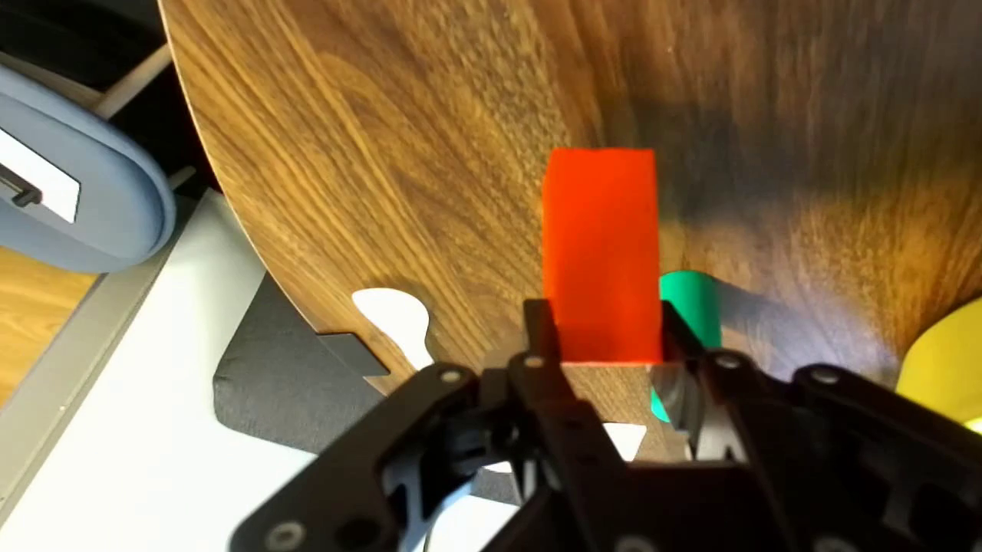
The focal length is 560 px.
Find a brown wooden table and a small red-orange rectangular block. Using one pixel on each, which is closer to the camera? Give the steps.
Brown wooden table: at (429, 153), depth ≈ 21.9 cm
Small red-orange rectangular block: at (604, 246), depth ≈ 15.5 cm
Compare the depths: 15.5 < 21.9
Closer: small red-orange rectangular block
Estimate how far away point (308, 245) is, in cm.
27.7
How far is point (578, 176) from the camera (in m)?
0.16
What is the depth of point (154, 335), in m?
1.50
